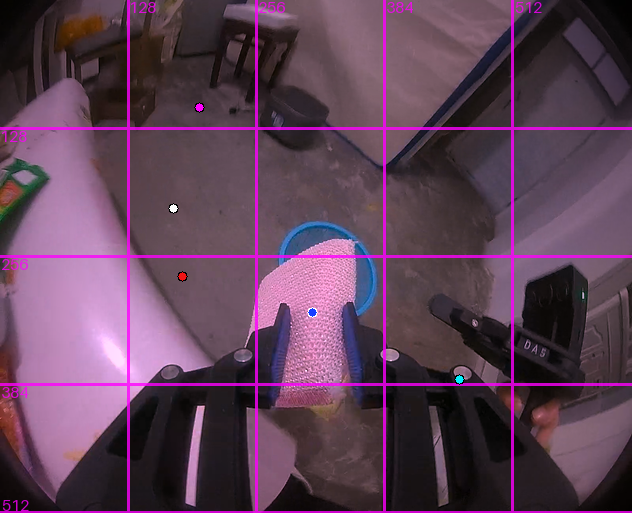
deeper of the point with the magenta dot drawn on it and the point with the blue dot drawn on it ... point with the magenta dot drawn on it
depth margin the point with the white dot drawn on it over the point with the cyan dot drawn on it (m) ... 0.63
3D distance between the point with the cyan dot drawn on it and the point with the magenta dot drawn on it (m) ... 1.35
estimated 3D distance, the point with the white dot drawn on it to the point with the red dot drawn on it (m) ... 0.24
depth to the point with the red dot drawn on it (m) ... 0.62
